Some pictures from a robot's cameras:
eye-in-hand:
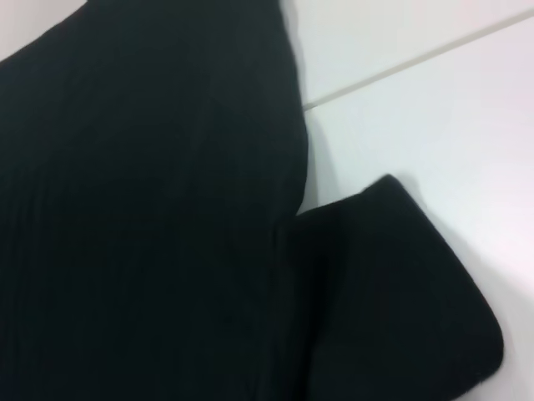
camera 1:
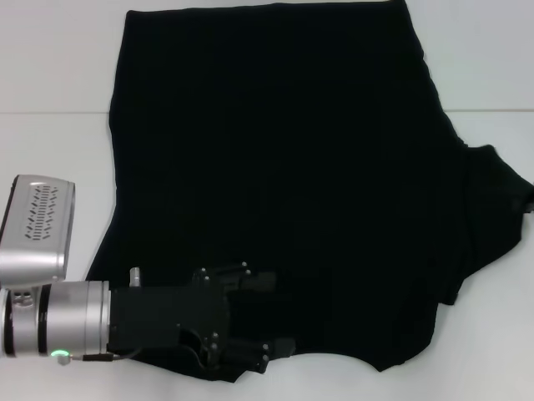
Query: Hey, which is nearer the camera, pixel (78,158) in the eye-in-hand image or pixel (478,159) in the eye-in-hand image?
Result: pixel (478,159) in the eye-in-hand image
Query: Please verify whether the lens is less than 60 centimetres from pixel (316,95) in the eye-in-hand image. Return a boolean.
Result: true
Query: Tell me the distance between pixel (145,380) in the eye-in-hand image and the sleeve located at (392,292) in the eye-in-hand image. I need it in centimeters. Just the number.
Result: 14.3
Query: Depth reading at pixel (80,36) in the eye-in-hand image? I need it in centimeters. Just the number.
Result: 56.1
